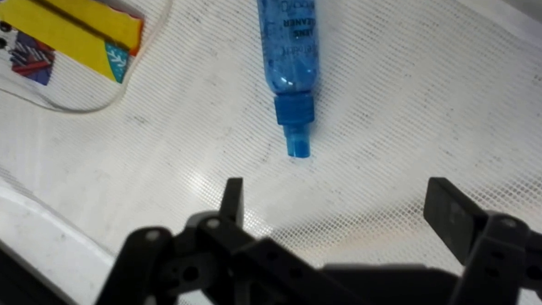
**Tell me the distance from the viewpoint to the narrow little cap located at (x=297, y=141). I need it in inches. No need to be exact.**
The camera is 8 in from the narrow little cap located at (x=297, y=141).

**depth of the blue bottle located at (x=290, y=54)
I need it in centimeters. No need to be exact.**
18 cm, roughly.

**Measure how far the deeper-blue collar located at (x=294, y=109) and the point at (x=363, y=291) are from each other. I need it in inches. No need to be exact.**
About 5 in apart.

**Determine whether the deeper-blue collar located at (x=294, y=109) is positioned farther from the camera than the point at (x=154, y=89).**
no

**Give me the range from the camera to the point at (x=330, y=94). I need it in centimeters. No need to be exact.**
I'd say 21 cm.

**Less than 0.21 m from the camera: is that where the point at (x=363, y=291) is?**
yes

